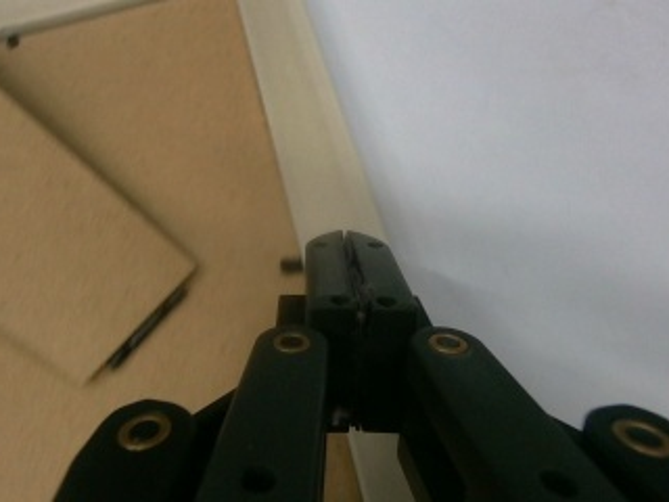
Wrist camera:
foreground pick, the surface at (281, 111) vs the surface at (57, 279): the surface at (57, 279)
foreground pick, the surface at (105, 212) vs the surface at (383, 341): the surface at (383, 341)
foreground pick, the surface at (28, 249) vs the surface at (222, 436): the surface at (222, 436)
